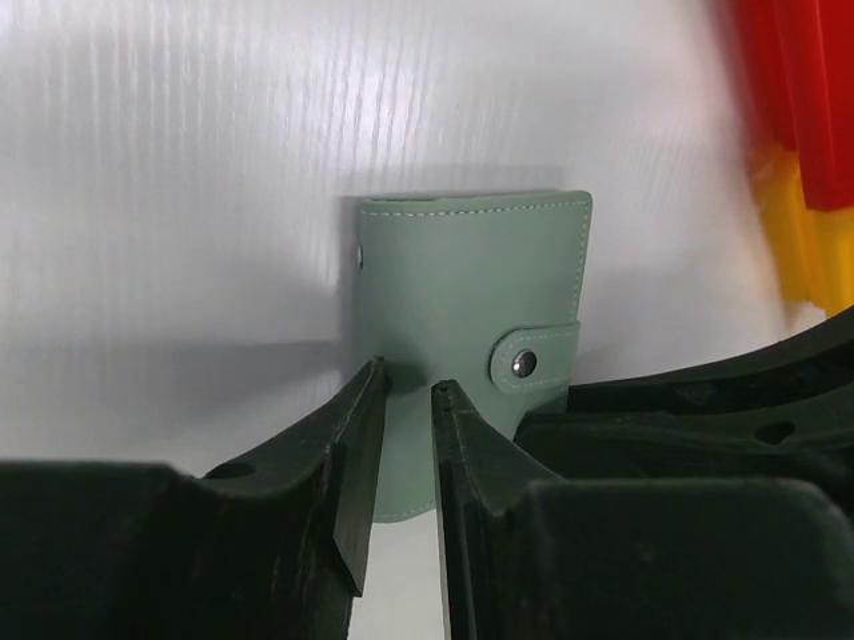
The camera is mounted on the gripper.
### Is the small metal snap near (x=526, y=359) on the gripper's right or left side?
right

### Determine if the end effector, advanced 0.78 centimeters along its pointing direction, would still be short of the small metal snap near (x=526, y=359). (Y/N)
Y

